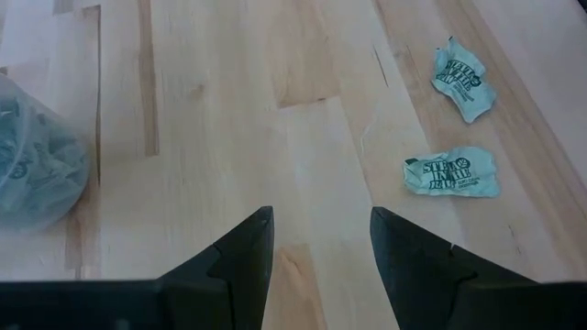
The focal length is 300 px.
If the pale green Stevia sachet located at (455, 172) should be pushed toward the translucent cup, do the fingers go on its left or right side in the camera image?
right
Would nudging the pale green Stevia sachet located at (455, 172) leftward in the camera's view give it more room from the translucent cup?
no
